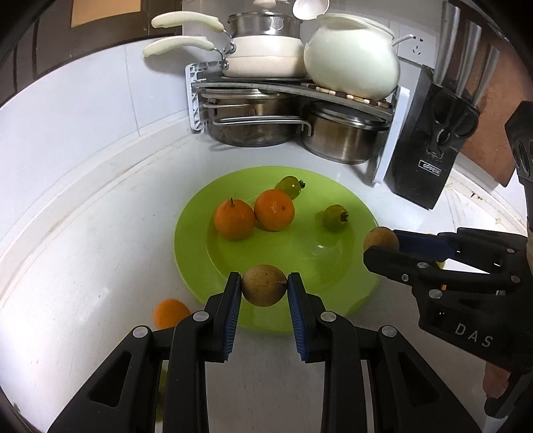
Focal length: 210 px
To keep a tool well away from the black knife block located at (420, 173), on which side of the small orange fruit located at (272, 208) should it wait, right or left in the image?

left

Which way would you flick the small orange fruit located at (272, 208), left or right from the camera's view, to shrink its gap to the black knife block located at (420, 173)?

right

